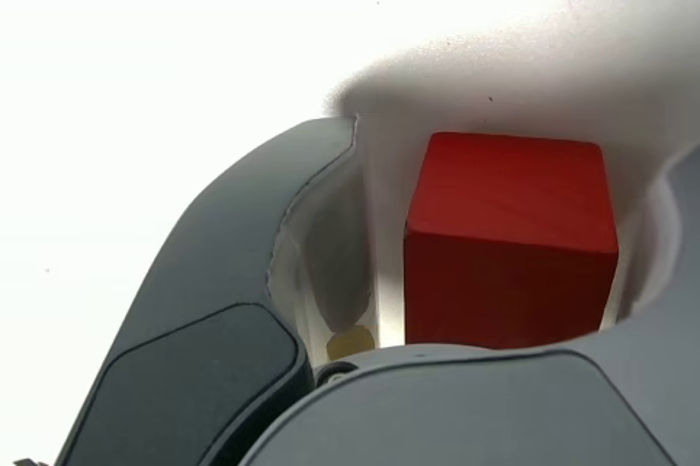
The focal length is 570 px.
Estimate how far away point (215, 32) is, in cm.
14.3
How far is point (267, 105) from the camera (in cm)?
15.1
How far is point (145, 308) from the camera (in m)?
0.077
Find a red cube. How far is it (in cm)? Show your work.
Pixel: (510, 228)
Opposite edges: (406, 236), (616, 248)
Size in pixels = √((616 - 406)² + (248 - 236)²) = 210 px
True size ≈ 3.8 cm
Depth = focal length × true size / size in pixels = 570 × 3.8 / 210 = 10.3 cm
